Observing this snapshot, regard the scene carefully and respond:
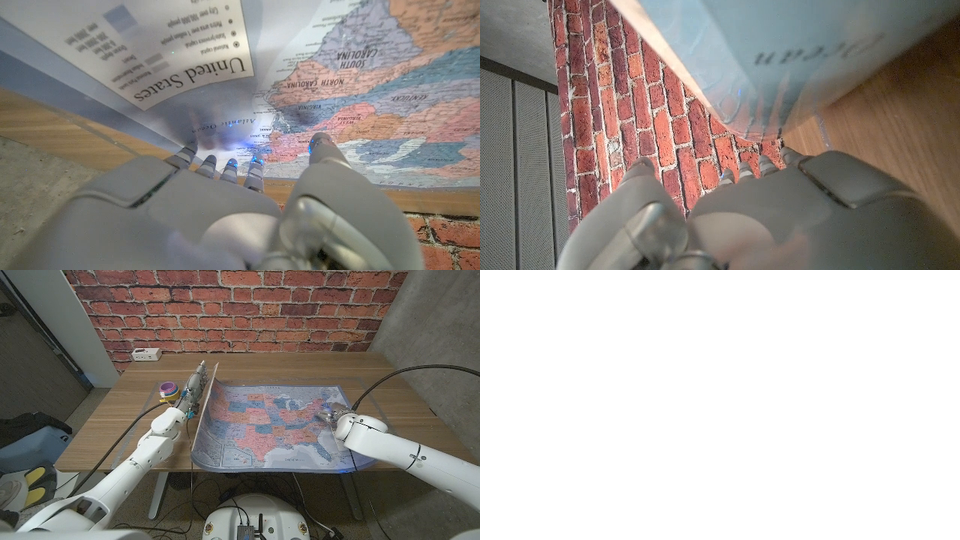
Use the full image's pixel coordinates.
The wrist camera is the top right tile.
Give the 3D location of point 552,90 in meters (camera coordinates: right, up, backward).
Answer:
(-1.356, 0.331, -1.370)

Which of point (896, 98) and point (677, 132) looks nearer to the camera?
point (896, 98)

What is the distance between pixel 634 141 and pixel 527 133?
3.703 feet

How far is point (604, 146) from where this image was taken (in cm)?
65.6

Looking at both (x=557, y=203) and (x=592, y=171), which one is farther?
(x=557, y=203)

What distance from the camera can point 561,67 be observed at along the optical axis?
719 mm

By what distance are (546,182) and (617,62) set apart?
3.532 ft

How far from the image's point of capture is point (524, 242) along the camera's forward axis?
0.980 m

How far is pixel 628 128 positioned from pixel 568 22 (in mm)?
561

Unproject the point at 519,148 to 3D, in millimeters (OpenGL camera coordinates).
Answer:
(-1303, -79, -1086)

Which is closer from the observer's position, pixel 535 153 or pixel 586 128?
pixel 586 128

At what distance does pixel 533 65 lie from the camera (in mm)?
1185

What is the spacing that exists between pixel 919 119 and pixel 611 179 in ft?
2.499

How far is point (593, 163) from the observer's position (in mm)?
663

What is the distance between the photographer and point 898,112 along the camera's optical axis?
0.458ft

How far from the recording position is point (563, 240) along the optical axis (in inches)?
44.05

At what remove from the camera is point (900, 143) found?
14.5 cm
